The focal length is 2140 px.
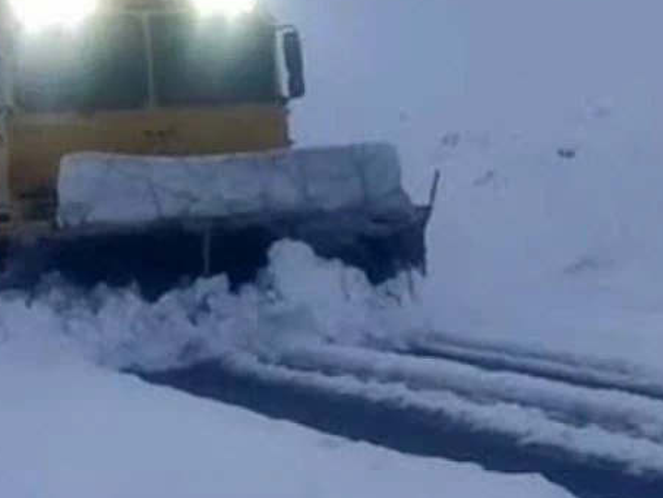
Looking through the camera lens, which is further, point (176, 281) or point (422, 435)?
point (176, 281)

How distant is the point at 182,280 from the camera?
570 inches

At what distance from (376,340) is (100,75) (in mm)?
2993

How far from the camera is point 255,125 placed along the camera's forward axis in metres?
16.1

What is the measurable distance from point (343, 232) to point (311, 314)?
710 mm

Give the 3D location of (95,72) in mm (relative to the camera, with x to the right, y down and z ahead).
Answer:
(-1707, -1278, 15633)

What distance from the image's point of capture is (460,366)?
12705 mm

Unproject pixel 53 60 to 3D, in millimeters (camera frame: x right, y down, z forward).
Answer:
(-1997, -1351, 15513)

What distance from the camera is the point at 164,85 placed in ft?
52.2

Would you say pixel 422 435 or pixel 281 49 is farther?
pixel 281 49

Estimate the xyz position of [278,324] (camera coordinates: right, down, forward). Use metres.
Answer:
(-0.35, 0.50, 14.27)

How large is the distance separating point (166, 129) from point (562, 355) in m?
3.85

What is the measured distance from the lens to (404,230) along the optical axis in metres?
14.9

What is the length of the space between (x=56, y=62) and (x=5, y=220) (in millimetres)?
1323

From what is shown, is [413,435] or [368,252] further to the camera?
[368,252]

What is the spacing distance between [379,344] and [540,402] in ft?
10.4

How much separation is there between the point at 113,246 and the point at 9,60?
1.89 metres

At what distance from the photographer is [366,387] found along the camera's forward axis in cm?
1202

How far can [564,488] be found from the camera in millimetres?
8860

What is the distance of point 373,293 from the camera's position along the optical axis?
14739mm

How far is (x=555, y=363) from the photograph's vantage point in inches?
512
